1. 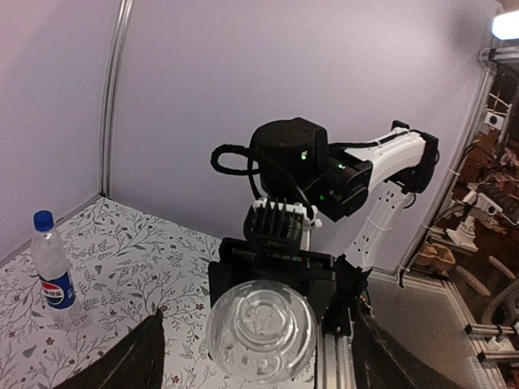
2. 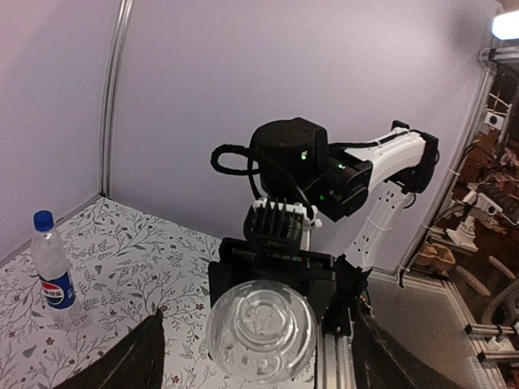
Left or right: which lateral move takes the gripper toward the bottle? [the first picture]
left
